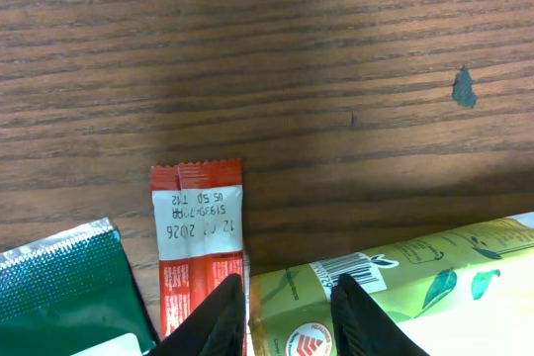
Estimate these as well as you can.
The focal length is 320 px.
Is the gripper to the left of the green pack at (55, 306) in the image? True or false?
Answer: False.
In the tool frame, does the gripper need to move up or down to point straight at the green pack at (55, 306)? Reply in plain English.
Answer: In gripper coordinates, pointing straight at the green pack at (55, 306) requires the gripper to move down.
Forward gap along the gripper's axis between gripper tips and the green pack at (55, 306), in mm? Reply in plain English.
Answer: Along the tool axis, the green pack at (55, 306) sits beyond the tool tip by 14 mm.
